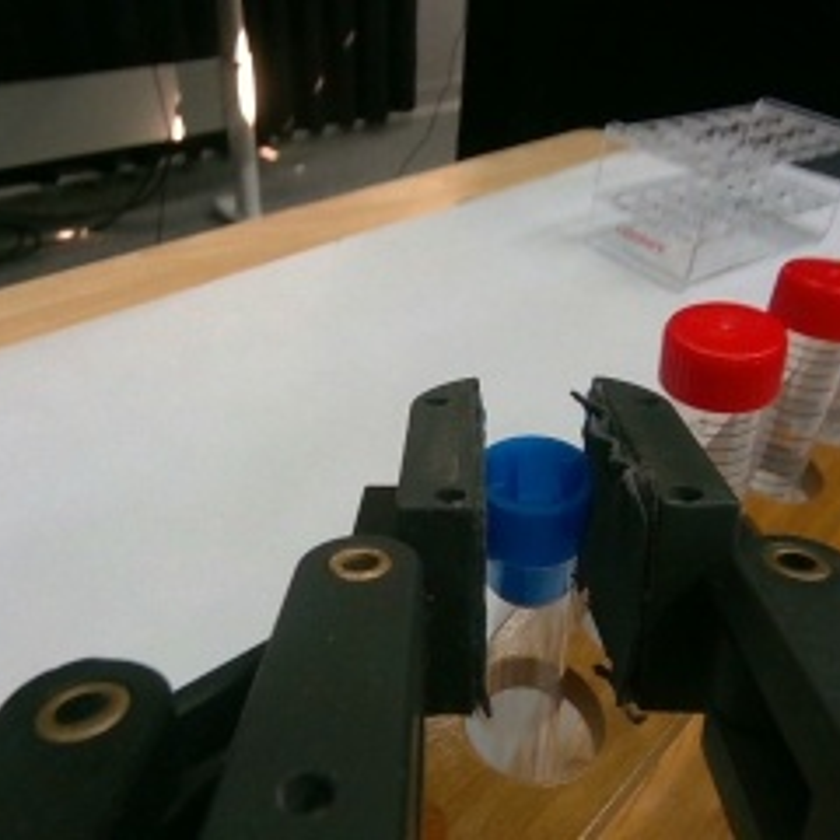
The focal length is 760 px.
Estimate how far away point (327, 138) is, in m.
2.503
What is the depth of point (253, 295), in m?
0.398
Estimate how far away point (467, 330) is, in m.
0.387
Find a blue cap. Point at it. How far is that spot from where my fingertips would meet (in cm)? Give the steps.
Where the fingertips would meet: at (526, 471), depth ≈ 11.4 cm
Blue cap: at (537, 463), depth ≈ 9.8 cm
Ahead = object depth - fingertip depth = 9.8 - 11.4 = -1.6 cm
Right of the fingertips ≈ 0.0 cm
Down from the fingertips ≈ -0.2 cm
Total distance = √(ahead² + right² + down²) = √((-1.6)² + 0.0² + (-0.2)²) = 1.6 cm
